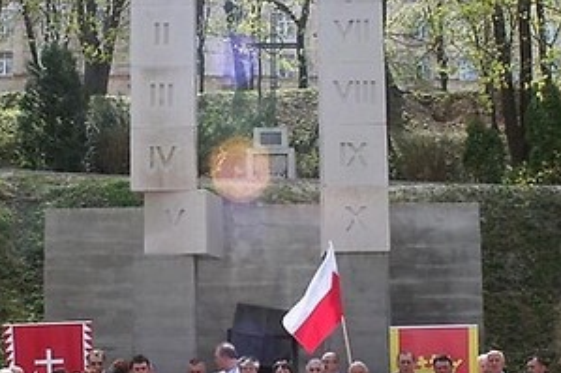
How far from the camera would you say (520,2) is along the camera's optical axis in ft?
84.8

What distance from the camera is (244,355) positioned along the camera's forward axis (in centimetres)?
1681

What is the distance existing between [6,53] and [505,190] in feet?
105

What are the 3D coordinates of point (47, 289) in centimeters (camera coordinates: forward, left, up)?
(1725, 361, -160)

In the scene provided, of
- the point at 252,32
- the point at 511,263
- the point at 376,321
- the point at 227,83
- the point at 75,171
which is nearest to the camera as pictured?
the point at 376,321

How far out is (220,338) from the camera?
55.9 feet

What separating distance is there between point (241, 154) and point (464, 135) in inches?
455

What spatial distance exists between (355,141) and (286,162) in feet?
14.1

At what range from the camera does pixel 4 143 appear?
35094 mm

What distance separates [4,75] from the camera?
2055 inches

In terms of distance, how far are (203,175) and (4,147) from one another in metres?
9.37

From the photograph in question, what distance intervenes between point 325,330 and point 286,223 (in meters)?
5.27

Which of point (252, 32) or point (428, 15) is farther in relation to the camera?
point (252, 32)

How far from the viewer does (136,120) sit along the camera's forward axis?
16170mm

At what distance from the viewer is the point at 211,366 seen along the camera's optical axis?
659 inches

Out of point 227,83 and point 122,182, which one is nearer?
point 122,182

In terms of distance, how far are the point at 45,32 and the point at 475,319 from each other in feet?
81.6

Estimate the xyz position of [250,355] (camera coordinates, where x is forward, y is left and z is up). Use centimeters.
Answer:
(1678, 45, -255)

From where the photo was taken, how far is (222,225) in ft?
56.1

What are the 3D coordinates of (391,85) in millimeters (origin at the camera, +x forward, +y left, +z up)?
(36308, -3550, 3241)

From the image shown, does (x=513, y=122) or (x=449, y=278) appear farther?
(x=513, y=122)

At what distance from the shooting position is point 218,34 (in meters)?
39.4

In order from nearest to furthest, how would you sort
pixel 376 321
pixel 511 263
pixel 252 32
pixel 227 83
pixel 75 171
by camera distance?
pixel 376 321 < pixel 511 263 < pixel 75 171 < pixel 252 32 < pixel 227 83
